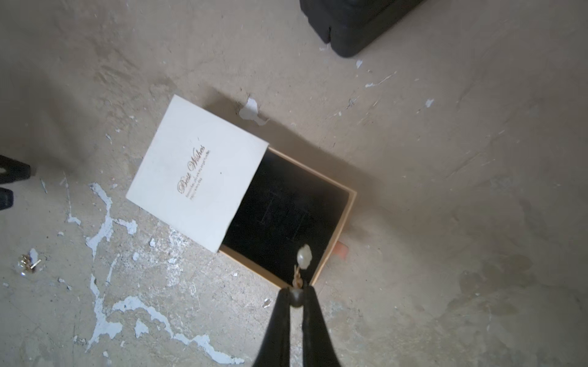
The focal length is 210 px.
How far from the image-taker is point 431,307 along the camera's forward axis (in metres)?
0.17

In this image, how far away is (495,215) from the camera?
6.87 inches

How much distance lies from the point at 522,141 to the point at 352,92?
0.489ft

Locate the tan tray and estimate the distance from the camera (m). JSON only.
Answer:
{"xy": [334, 235], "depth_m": 0.162}

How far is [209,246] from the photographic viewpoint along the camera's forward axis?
160 millimetres

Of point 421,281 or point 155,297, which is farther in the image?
point 155,297

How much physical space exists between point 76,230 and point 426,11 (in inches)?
15.81

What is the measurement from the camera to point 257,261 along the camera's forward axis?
0.559 feet

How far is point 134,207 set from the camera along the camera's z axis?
210 millimetres

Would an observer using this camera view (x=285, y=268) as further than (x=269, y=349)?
Yes

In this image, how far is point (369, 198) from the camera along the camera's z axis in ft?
0.61

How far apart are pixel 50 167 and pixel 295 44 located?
289 mm

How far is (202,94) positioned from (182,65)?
0.124 feet

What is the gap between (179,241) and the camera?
0.20m

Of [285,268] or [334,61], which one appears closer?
[285,268]

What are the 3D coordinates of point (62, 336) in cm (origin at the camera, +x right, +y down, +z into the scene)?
(-23.5, 14.7, 21.0)

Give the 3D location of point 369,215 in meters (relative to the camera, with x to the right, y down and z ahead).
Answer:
(0.069, 0.027, 0.185)

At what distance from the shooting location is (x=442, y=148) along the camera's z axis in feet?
0.60
